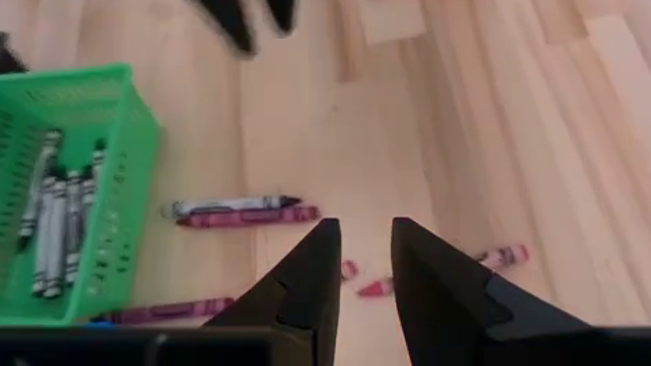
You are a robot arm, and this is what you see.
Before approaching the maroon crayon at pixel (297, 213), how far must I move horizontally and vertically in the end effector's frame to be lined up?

2.8 centimetres to the left, 7.0 centimetres down

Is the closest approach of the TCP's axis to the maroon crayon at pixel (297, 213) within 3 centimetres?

no

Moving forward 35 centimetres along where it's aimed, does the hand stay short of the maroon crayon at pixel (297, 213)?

no

